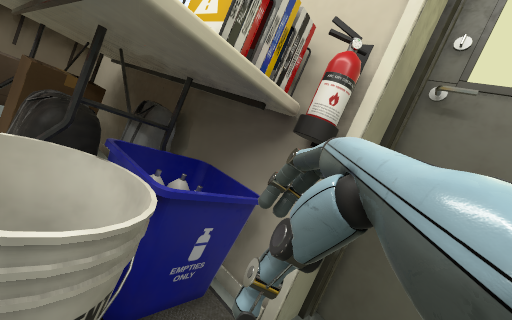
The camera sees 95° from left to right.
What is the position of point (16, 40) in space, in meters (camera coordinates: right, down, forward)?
(-2.148, -1.072, 2.107)

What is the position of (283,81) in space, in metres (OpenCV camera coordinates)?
(0.097, -0.276, 0.827)

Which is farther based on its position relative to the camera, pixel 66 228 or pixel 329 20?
pixel 329 20

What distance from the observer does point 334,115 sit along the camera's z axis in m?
0.709

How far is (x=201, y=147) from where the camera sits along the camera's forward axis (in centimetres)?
118.6

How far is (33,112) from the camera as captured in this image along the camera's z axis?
0.916 meters

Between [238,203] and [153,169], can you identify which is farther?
[153,169]

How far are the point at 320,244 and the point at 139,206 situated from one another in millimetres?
391

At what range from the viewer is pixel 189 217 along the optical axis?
1.986ft

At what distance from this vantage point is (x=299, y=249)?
0.118 m

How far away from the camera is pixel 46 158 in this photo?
1.409ft

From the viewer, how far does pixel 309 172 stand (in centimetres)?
22.1

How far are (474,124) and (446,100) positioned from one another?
0.126 metres

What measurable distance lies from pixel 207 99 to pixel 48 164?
34.37 inches

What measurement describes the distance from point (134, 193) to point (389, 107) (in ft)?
2.712

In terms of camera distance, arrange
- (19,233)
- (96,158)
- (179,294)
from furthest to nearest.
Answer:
(179,294) → (96,158) → (19,233)

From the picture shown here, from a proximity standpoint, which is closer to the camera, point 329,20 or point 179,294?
point 179,294

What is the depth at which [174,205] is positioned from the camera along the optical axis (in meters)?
0.553

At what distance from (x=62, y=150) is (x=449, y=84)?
3.957ft

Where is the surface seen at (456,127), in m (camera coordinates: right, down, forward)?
(0.723, -0.117, 0.847)

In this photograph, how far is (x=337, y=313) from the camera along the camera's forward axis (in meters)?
0.957

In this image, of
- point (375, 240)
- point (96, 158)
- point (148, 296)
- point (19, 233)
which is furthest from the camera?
point (375, 240)

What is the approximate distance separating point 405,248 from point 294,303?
0.951 m
